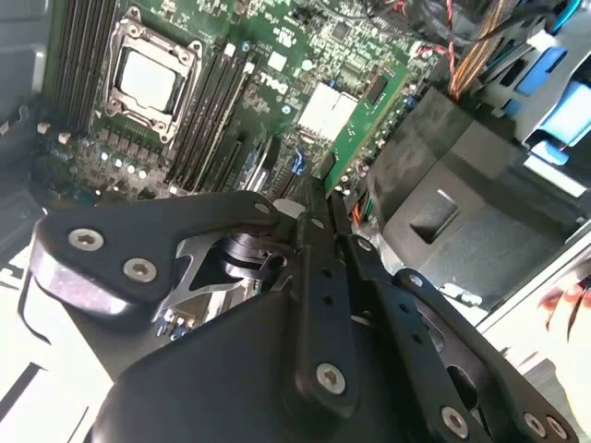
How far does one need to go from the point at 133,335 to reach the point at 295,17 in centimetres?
29.5

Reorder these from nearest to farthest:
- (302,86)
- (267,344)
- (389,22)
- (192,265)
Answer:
(267,344) < (192,265) < (389,22) < (302,86)

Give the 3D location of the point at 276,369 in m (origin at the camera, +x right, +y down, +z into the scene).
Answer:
(-0.003, 0.029, 0.071)

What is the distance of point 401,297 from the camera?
10.0 cm

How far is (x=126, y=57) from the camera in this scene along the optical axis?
1.042 ft

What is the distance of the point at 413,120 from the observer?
29.5 centimetres

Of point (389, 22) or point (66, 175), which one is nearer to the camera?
point (389, 22)

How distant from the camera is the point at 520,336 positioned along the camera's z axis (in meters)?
0.488

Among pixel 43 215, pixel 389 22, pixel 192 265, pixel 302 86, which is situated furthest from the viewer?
pixel 43 215

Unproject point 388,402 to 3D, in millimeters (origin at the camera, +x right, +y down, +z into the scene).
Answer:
(19, 38, 74)

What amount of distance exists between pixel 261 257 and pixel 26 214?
1.077ft

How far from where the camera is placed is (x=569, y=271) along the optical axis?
1.404 ft

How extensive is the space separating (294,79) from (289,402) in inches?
11.94

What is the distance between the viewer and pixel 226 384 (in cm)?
6.4

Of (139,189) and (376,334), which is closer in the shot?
(376,334)

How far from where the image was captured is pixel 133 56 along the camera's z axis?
1.036ft

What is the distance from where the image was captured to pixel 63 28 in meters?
0.311

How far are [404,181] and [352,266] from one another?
159 mm

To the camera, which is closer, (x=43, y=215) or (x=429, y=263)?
(x=429, y=263)

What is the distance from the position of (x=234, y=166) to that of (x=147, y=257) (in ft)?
0.982

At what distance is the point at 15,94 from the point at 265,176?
23.4cm

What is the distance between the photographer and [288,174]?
1.210 feet

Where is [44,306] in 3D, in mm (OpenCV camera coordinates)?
(-51, 18, 74)
